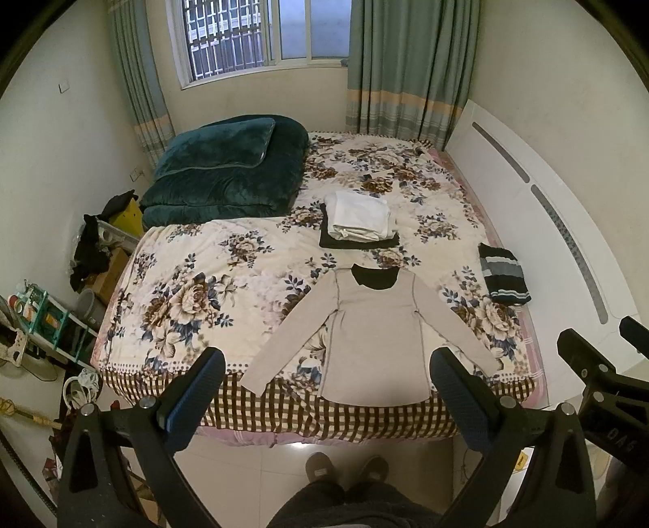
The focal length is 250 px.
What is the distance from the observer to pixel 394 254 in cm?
92.2

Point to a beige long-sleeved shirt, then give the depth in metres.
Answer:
(375, 337), 0.737 metres

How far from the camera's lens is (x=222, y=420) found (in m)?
0.585

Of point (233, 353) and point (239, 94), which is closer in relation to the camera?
point (233, 353)

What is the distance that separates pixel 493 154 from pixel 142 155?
2667 mm

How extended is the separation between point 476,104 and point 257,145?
1.338 metres

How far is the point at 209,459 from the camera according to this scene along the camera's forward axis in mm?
932

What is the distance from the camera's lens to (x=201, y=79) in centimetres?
135.6

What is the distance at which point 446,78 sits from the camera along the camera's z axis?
1.137 metres

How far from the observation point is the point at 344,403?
0.627 meters

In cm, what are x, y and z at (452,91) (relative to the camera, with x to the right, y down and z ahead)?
(83.9, -119.7, 118.5)

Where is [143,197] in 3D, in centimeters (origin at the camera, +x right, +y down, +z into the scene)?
(-95.0, -39.0, 101.3)

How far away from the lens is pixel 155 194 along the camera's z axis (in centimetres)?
100.1

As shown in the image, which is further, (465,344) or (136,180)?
(136,180)

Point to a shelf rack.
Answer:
(45, 321)

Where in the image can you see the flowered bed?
(195,293)

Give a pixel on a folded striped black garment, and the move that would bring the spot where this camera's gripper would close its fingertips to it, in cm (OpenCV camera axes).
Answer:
(503, 278), offset (69.4, -0.9, 67.0)

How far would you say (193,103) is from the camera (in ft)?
4.634

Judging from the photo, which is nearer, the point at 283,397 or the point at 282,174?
the point at 283,397

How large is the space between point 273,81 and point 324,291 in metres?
1.508

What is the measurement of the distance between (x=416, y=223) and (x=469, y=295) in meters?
0.375
